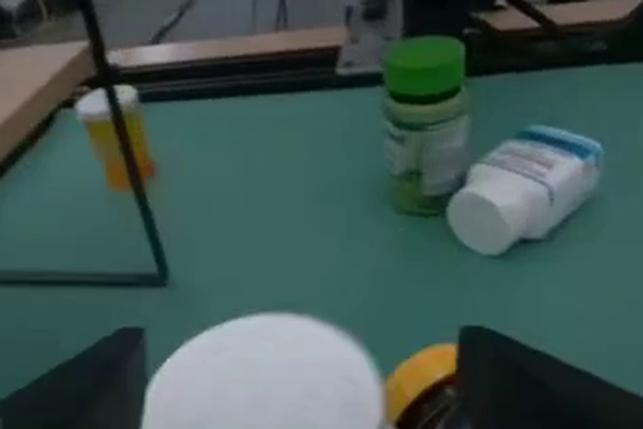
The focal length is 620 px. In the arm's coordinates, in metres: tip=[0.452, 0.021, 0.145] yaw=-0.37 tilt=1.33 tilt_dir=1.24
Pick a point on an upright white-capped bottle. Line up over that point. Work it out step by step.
Upright white-capped bottle: at (268, 426)
Where the gripper would land: (316, 420)
Error right in the picture ≈ -0.009 m
Error up in the picture ≈ 0.000 m
Picture right, in the arm's axes = (cos(yaw), sin(yaw)) = (cos(-0.37), sin(-0.37)) = (0.932, -0.362)
Picture up, in the arm's axes = (-sin(yaw), cos(yaw)) = (0.362, 0.932)
Move = error right × picture right + error up × picture up = -0.009 × (0.932, -0.362) + 0.000 × (0.362, 0.932) = (-0.008, 0.003) m
New position = tip + move = (0.452, 0.021) + (-0.008, 0.003) = (0.444, 0.024) m
Distance to move = √((-0.008)² + 0.003²) = 0.009 m
Already lined up (within 0.02 m)? 0.009 < 0.02, so yes
